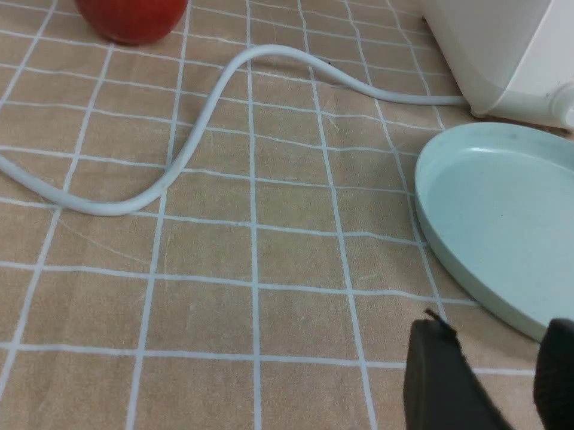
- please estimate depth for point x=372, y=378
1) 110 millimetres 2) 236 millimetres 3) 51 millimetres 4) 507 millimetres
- 2
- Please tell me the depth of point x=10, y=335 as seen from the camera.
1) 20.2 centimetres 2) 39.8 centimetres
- 1
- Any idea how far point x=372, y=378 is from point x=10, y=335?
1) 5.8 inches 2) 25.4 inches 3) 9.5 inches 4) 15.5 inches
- 1
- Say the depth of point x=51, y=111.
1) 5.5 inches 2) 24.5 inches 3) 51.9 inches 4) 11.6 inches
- 4
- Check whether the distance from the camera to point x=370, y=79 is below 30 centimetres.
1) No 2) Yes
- 1
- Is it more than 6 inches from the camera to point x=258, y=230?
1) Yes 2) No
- 1
